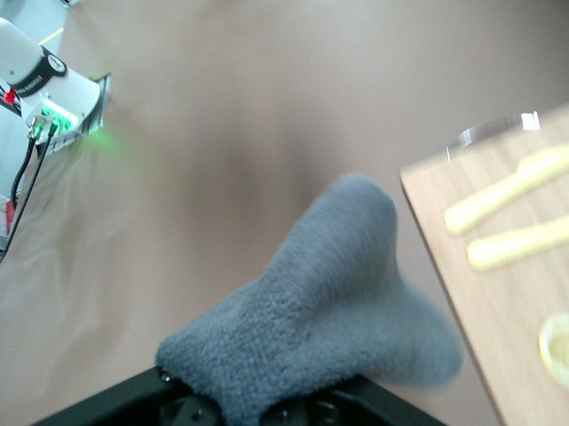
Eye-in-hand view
- which farther the cloth at 312,311 or the surface at 132,290: the surface at 132,290
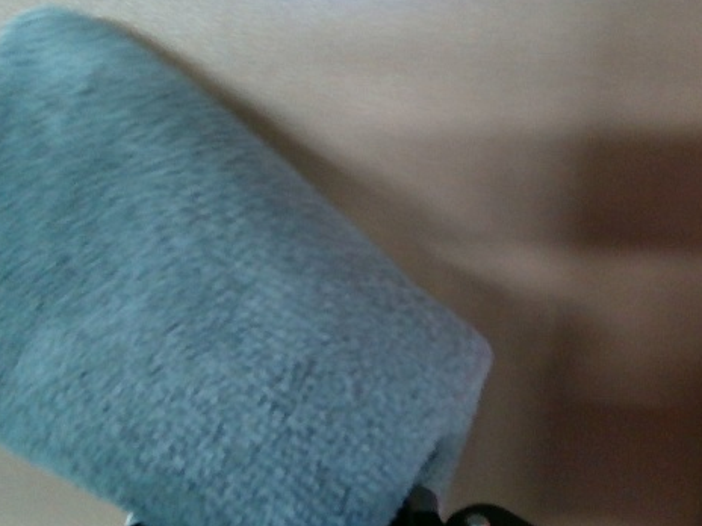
- which farther the surface at 6,100 or the cloth at 197,352: the surface at 6,100
